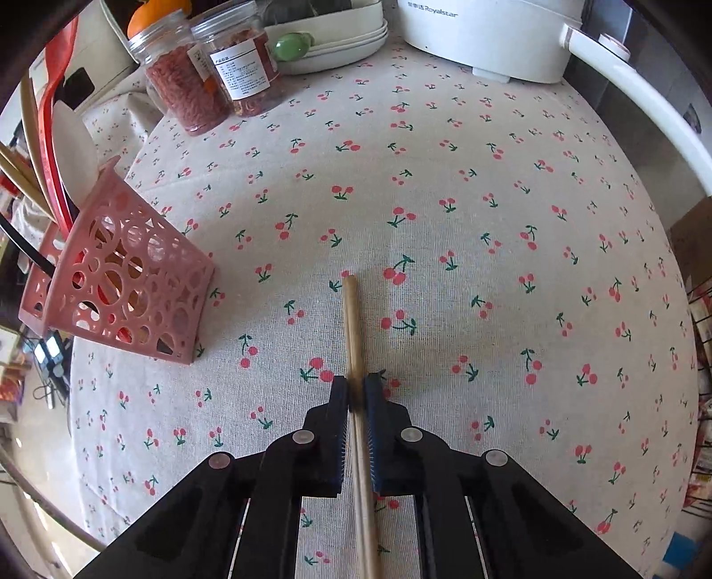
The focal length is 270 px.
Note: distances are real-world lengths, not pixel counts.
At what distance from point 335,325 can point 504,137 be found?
0.645ft

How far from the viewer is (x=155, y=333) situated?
111 millimetres

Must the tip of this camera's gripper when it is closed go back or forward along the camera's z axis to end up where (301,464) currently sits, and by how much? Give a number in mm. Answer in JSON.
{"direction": "back", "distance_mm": 59}

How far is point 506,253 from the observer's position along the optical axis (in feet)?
0.453

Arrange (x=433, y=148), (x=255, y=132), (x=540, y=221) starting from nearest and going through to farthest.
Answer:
(x=540, y=221)
(x=433, y=148)
(x=255, y=132)

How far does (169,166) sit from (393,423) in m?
0.295

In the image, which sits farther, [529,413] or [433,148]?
[433,148]

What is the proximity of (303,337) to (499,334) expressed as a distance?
3.95 inches

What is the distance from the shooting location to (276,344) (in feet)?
0.455

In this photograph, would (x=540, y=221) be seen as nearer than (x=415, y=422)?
No

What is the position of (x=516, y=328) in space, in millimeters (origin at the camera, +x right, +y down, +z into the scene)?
(82, 8, 126)

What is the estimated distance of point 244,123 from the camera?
7.79 inches

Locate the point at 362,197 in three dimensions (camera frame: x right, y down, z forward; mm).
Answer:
(2, -71, 158)

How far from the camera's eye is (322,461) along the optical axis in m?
0.072

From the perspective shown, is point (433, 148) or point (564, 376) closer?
point (564, 376)

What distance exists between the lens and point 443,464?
65 millimetres

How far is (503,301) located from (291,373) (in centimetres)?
11.6

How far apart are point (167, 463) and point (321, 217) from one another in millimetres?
187

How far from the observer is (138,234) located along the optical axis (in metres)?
0.092

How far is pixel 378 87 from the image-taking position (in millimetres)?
192

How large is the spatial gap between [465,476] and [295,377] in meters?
0.093

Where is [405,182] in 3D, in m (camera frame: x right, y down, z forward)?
(0.030, -0.083, 0.158)

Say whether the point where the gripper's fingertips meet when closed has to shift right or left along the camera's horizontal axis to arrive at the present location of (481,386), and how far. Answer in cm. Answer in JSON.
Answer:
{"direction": "right", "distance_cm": 5.9}

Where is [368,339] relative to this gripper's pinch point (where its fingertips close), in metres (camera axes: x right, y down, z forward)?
(0.004, -0.024, 0.005)

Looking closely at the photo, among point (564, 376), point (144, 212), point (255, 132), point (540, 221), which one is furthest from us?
point (255, 132)

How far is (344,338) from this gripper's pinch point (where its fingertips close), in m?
0.026

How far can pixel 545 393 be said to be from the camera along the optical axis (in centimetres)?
11.4
